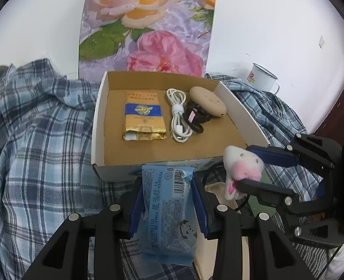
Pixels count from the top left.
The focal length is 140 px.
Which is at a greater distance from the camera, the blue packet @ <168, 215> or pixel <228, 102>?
pixel <228, 102>
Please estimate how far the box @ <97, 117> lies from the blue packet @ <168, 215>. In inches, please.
about 4.8 in
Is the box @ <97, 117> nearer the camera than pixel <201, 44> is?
yep
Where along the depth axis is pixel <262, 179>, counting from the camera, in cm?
about 18.1 cm
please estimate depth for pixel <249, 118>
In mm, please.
about 224 mm
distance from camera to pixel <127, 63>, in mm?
about 260 mm
